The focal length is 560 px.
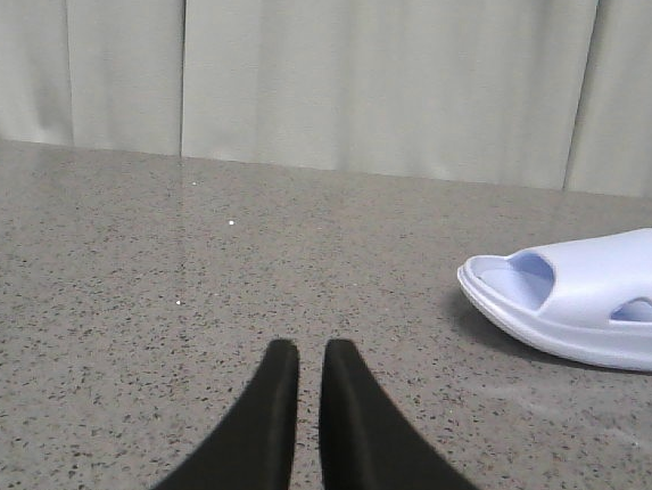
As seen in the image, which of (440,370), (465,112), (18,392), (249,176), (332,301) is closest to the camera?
(18,392)

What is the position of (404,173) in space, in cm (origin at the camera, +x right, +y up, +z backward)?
(9.1, 8.2, -64.7)

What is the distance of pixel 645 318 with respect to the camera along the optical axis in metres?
0.31

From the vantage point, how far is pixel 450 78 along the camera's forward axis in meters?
0.61

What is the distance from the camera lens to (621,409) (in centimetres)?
28.1

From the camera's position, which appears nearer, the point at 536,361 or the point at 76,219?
the point at 536,361

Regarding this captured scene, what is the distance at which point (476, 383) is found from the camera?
0.946 feet

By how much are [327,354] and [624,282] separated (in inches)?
9.82

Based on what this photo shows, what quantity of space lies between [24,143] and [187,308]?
410mm

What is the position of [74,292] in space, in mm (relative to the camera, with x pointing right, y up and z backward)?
(-148, -28, -330)

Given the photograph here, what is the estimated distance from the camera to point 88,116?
0.61 m

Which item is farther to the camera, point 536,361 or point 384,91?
point 384,91

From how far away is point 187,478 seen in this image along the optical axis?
6.8 cm

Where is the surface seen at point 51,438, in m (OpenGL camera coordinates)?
(-0.109, -0.076, -0.226)

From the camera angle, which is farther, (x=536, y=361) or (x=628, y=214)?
(x=628, y=214)

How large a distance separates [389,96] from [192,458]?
58.1cm

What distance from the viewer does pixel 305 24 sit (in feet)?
1.90

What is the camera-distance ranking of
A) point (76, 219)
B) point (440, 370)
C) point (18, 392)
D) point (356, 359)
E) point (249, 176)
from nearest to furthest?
point (356, 359), point (18, 392), point (440, 370), point (76, 219), point (249, 176)

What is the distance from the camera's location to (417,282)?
388 mm

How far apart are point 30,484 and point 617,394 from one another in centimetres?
26.7

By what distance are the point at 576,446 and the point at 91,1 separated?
22.55 inches

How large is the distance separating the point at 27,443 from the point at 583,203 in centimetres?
55.4

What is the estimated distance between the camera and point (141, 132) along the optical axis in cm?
61.6
